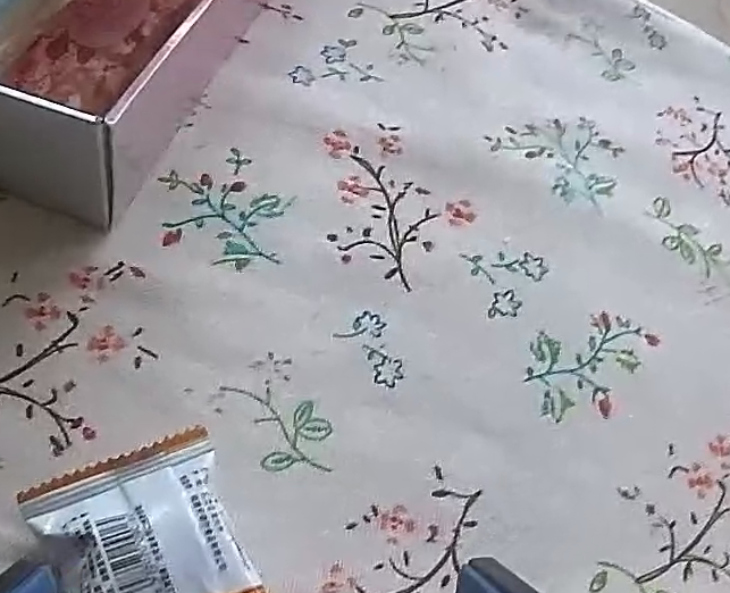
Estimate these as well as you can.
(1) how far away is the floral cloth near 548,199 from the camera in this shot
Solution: 28.3 cm
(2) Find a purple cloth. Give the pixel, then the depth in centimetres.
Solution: The camera can't see the purple cloth from here.
